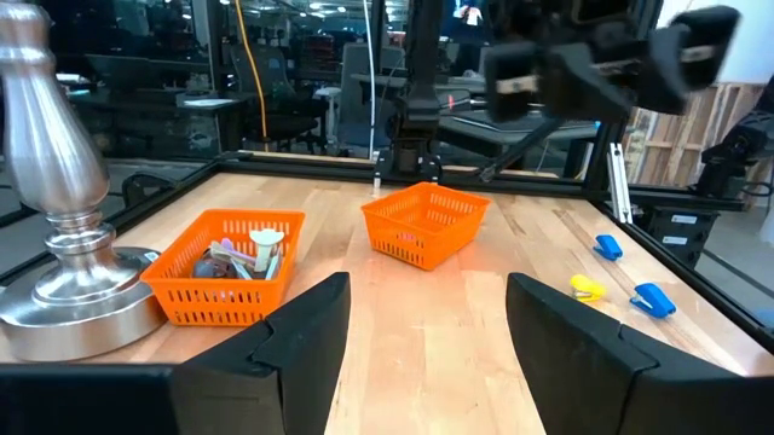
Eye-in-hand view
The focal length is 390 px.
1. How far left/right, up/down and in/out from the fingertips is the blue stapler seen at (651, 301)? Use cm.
27 right, 17 down and 27 forward
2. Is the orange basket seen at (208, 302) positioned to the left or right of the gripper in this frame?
left
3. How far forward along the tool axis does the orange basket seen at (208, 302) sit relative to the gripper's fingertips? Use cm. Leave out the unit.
19
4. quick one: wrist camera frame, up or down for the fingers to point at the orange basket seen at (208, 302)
down
